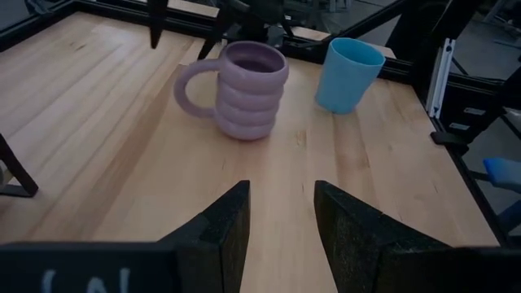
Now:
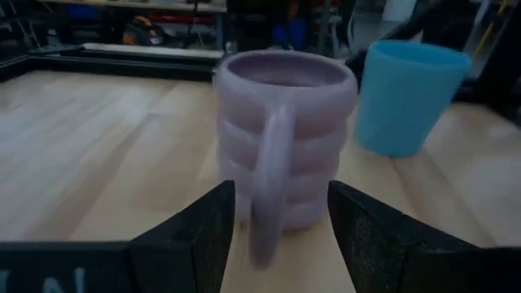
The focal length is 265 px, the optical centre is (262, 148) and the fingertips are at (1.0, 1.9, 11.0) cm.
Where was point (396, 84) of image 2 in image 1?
[340, 70]
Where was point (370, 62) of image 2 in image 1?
[329, 50]
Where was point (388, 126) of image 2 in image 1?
[334, 94]
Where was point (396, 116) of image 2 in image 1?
[339, 89]
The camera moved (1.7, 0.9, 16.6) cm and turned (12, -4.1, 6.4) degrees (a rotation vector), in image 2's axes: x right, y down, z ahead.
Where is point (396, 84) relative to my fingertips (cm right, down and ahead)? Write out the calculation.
In image 1: (340, 70)
Lens distortion: small
Without the rotation = (340, 70) rotated by (-12, 4.1, -6.4) degrees = (351, 117)
Parallax in x = 351 - 396 = -45 px
Pixels from centre = 351 - 262 = 89 px
Depth = (focal length · move right - pixels from centre · move ahead) / parallax = (265 · 1.7 - 89 · 16.6) / (-45) = (450.5 - 1477.4) / (-45) = -1026.9 / (-45) = 22.8 cm
Right of the camera = (x - centre x) · depth / focal length = (396 - 262) · 22.8 / 265 = 11.5 cm
Down from the camera = (y - centre y) · depth / focal length = (84 - 148) · 22.8 / 265 = -5.5 cm
From the fingertips = (right, down, depth) - fingertips = (11.5, -5.5, 22.8) - (1.0, 1.9, 11.0) = (10.5, -7.4, 11.8) cm
Between the fingers? no
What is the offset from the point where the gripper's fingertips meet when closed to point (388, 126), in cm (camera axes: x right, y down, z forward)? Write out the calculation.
In image 1: (334, 94)
Lens distortion: small
Without the rotation = (334, 94) rotated by (-12, 4.1, -6.4) degrees = (349, 141)
Parallax in x = 349 - 388 = -39 px
Pixels from centre = 349 - 262 = 87 px
Depth = (focal length · move right - pixels from centre · move ahead) / parallax = (265 · 1.7 - 87 · 16.6) / (-39) = (450.5 - 1444.2) / (-39) = -993.7 / (-39) = 25.5 cm
Right of the camera ≈ 12.2 cm
Down from the camera ≈ -2.2 cm
From the fingertips = (right, down, depth) - fingertips = (12.2, -2.2, 25.5) - (1.0, 1.9, 11.0) = (11.2, -4.1, 14.5) cm
Between the fingers? no
